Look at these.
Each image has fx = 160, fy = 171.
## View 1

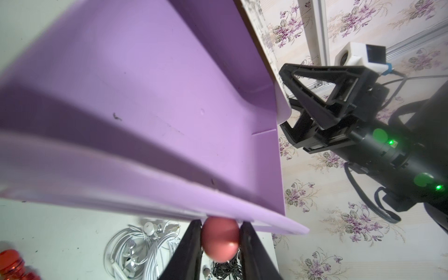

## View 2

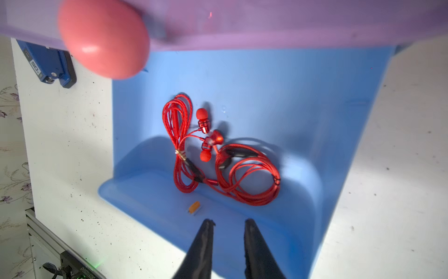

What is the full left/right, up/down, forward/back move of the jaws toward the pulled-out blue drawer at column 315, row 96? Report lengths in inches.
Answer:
Right: 2.7 inches, up: 2.4 inches, forward: 2.4 inches.
